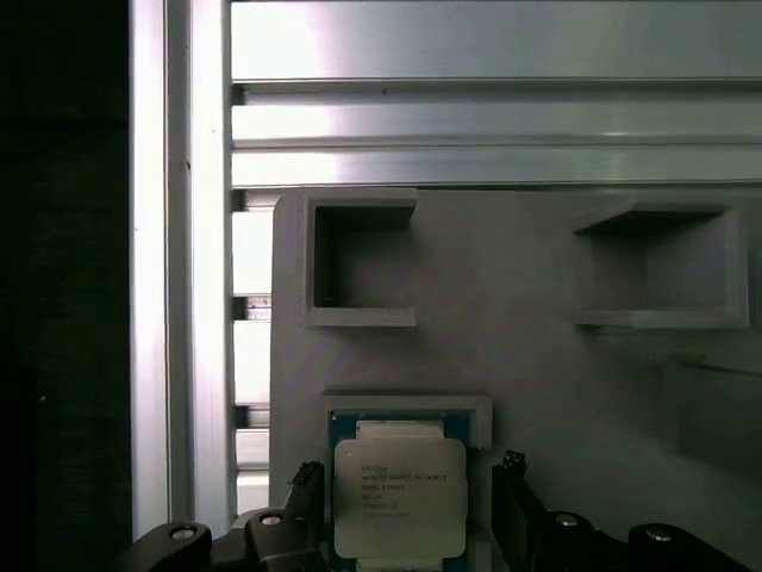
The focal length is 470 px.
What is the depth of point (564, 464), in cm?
16.8
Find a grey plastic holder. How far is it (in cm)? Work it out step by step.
Pixel: (670, 268)
Edge pixels: (591, 263), (747, 263)
Size in the image = 747 - 591 = 156 px
Real size ≈ 4.7 cm
Depth = focal length * real size / size in the image = 470 * 4.7 / 156 = 14.2 cm
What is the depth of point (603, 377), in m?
0.169
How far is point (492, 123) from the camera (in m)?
0.178
